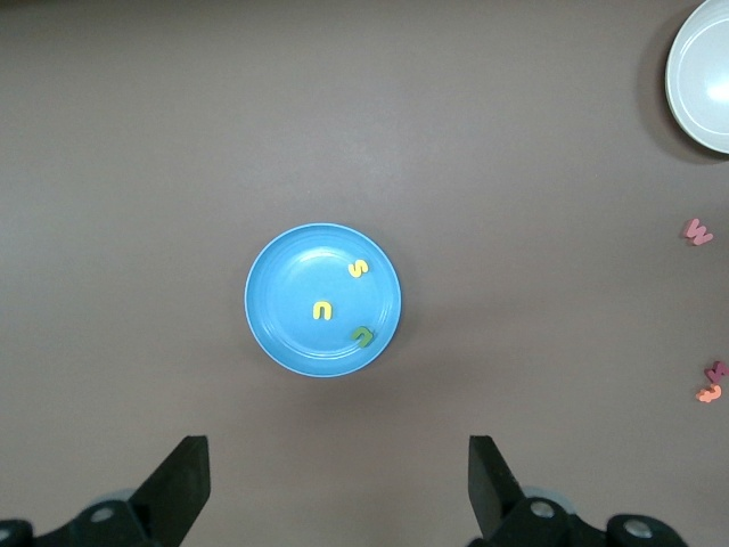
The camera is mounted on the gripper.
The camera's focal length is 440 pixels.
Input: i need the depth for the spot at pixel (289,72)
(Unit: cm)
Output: 55.1
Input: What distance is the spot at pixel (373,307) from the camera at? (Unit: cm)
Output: 57.7
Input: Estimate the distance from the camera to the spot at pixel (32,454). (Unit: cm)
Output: 60.6
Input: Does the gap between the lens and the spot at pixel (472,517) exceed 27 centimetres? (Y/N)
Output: Y
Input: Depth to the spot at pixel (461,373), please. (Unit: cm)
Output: 59.2
